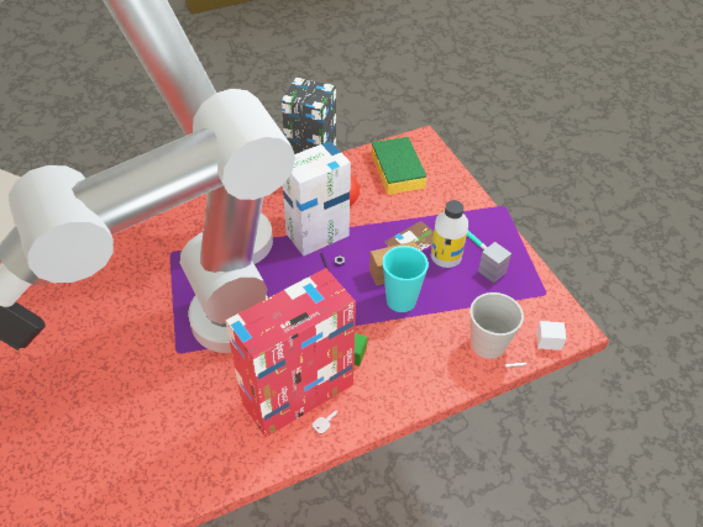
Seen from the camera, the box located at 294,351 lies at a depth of 0.944 meters.
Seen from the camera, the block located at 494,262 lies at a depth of 1.211 meters.
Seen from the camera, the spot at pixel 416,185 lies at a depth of 1.375 meters.
